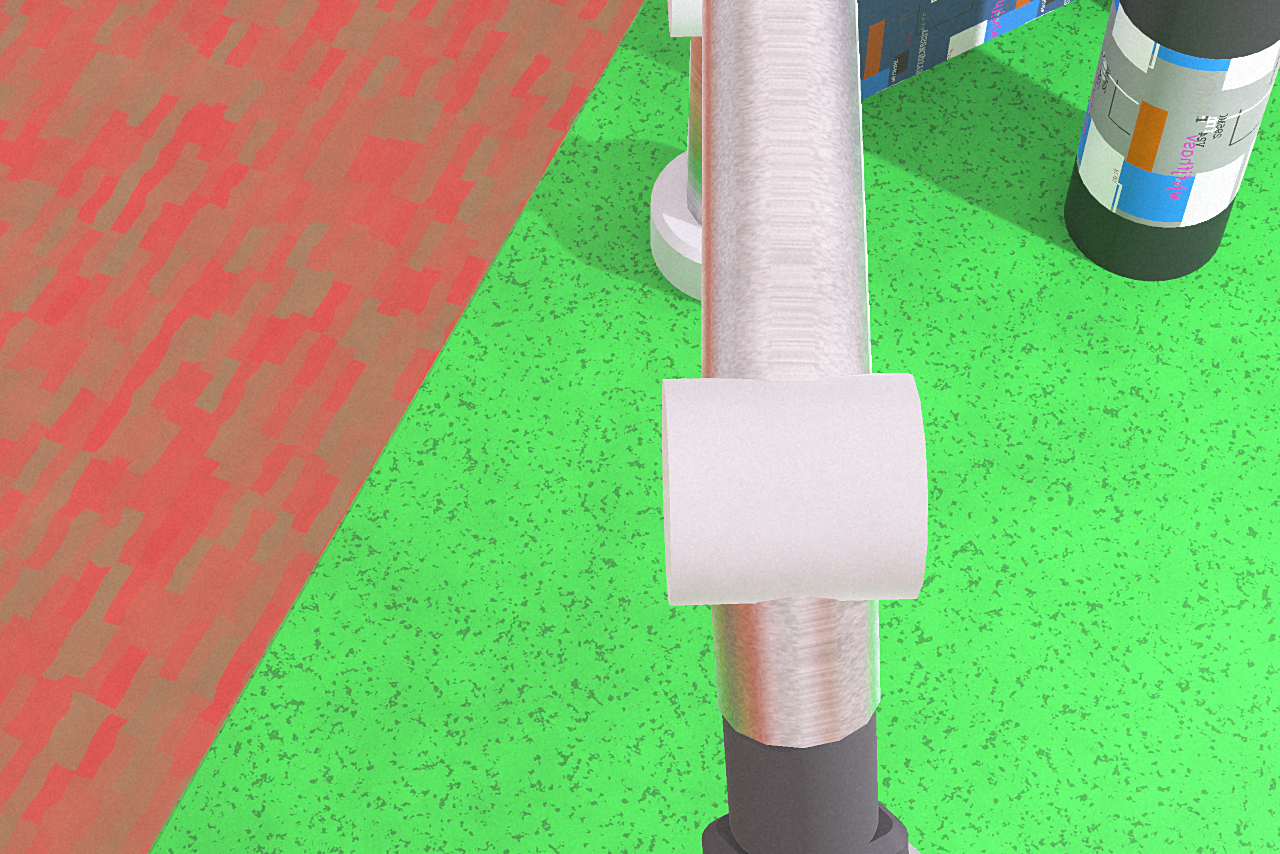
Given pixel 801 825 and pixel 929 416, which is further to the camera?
pixel 929 416

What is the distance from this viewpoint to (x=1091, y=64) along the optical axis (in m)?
1.16

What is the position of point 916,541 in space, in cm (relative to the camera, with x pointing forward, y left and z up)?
(58.2, -7.0, -2.9)

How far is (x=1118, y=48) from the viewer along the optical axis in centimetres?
99.0

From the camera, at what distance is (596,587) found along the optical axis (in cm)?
98.9

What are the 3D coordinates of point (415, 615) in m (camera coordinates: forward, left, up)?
(0.981, 0.096, -0.080)

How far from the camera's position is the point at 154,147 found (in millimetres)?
2290

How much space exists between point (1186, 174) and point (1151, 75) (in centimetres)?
6.0

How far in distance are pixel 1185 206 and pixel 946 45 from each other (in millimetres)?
173

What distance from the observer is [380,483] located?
1.02m

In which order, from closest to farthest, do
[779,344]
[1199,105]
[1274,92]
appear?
1. [779,344]
2. [1199,105]
3. [1274,92]

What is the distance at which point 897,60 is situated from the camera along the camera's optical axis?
3.733 feet

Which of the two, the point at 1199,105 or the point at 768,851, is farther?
the point at 1199,105

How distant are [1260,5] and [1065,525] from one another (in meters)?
0.23

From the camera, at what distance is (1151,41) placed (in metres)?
0.97

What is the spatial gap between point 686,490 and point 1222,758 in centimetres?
44.6

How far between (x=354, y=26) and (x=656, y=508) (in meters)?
1.48

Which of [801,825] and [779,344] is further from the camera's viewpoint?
[801,825]

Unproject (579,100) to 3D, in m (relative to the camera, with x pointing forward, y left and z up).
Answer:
(2.326, 0.061, 0.330)

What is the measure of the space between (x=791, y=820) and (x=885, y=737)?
12.24 inches

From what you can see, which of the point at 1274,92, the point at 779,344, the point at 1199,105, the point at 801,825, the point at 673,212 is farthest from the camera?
the point at 1274,92

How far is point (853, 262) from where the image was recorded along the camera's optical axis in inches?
24.67

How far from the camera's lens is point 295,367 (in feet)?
7.01
